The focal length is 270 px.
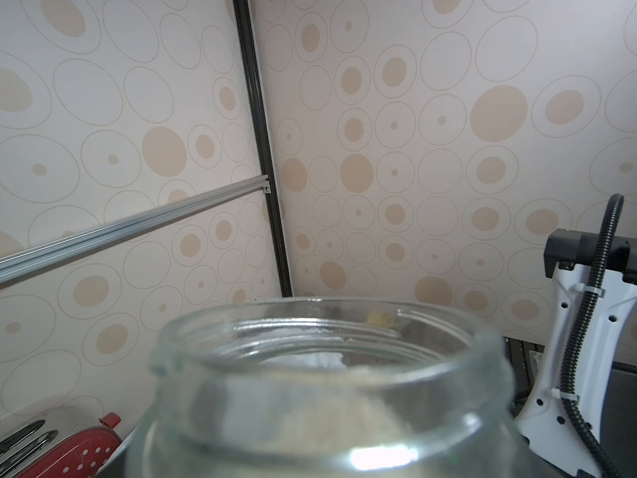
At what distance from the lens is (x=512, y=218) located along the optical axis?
616 mm

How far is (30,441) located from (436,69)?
0.98m

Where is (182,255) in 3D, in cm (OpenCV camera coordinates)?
(-35.5, 4.1, 71.0)

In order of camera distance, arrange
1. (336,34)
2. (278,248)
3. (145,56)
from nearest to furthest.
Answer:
(145,56) < (336,34) < (278,248)

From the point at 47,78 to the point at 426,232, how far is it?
84.1cm

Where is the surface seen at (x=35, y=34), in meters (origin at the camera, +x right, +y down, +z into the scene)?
(-0.468, -0.317, 0.455)

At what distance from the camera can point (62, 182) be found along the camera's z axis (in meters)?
0.50

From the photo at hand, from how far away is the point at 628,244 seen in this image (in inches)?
10.19

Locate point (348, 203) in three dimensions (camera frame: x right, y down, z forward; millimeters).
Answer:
(95, -103, 826)

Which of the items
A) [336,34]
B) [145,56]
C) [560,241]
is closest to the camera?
[560,241]

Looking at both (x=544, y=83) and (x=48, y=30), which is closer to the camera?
(x=48, y=30)

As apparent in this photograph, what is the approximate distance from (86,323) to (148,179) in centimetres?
30.4

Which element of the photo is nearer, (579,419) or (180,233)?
(579,419)

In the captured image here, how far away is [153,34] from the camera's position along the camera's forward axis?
0.61 m

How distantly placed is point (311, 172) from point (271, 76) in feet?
0.97

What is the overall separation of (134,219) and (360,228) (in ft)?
1.91

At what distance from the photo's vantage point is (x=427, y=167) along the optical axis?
0.68m

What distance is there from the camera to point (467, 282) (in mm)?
718

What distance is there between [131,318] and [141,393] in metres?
0.18

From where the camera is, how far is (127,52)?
0.57m

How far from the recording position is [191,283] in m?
0.74

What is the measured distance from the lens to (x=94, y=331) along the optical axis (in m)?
0.56
